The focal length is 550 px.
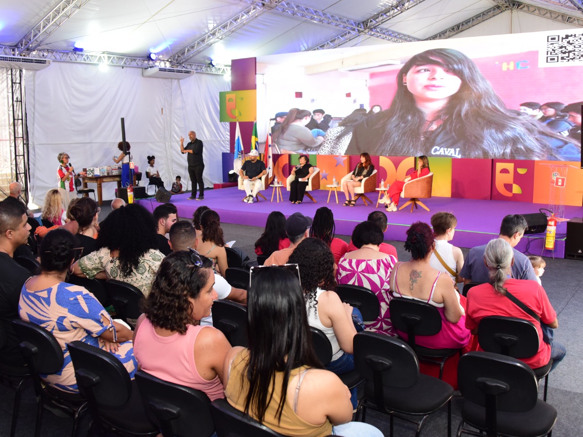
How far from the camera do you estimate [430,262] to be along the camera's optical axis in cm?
431

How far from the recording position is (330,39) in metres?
15.6

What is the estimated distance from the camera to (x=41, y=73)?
468 inches

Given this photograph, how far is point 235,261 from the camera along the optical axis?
4769 mm

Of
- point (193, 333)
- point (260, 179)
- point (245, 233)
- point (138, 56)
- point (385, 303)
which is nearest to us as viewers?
point (193, 333)

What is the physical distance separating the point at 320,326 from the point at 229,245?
2.84 meters

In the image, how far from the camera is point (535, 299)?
2988mm

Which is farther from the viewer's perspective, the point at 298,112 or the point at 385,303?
the point at 298,112

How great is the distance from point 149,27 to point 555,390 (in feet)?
36.5

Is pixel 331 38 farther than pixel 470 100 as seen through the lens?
Yes

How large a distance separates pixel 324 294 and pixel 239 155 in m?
10.4

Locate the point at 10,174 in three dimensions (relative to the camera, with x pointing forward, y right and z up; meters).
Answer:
(11.79, -6.10, 0.96)

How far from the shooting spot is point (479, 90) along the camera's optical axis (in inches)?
383

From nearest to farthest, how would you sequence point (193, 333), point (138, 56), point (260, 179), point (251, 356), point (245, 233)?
point (251, 356), point (193, 333), point (245, 233), point (260, 179), point (138, 56)

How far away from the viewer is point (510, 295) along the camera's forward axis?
3.00 metres

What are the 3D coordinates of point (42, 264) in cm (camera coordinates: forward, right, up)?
(271, -124, -23)

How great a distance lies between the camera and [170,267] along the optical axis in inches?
88.8

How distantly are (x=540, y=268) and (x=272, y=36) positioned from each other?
37.1 feet

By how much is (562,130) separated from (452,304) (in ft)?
23.8

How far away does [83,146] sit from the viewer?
13.0 metres

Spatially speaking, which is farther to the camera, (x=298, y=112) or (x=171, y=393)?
(x=298, y=112)

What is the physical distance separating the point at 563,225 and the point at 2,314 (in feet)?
23.8

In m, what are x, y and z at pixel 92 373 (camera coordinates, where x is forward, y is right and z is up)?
(2.31, -0.84, -0.65)
